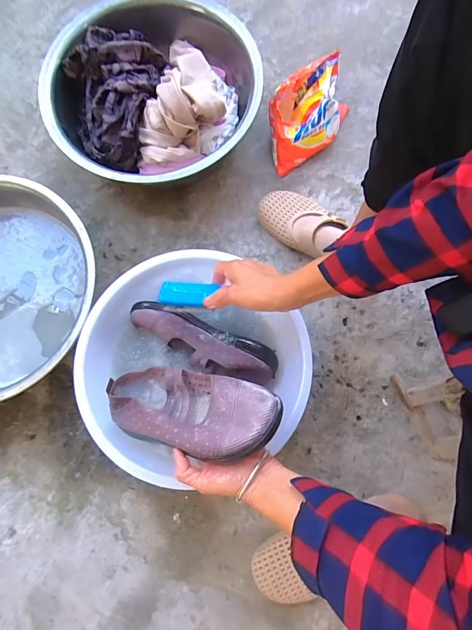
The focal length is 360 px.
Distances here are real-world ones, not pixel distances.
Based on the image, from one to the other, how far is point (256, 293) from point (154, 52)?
1.945ft

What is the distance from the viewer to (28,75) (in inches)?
33.13

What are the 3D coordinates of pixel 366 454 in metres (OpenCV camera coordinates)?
(0.213, 0.228, 0.585)

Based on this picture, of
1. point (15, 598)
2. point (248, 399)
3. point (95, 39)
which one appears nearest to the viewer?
point (248, 399)

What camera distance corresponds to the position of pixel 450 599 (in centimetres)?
22.5

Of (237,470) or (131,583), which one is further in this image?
(131,583)

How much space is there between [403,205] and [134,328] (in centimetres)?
44.1

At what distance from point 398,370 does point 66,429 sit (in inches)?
23.02

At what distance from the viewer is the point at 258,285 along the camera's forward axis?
42.3 cm

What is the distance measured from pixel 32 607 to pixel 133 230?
2.079ft

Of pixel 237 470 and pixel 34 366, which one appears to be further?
pixel 34 366

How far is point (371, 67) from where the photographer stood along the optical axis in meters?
0.785

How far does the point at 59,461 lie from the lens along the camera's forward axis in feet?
1.991

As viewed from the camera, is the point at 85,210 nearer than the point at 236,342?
No

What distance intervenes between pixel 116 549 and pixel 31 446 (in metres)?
0.226

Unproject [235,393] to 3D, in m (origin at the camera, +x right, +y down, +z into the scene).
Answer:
(-0.001, 0.093, 0.418)

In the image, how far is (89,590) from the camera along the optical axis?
539 millimetres

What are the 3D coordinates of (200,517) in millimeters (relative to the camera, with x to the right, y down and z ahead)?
(-56, 325, 574)

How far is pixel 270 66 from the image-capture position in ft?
2.653

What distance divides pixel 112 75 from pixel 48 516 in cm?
76.5

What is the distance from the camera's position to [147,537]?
56.8 cm

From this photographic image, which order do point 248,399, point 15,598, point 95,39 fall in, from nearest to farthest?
point 248,399 < point 15,598 < point 95,39

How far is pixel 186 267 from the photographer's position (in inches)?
22.81
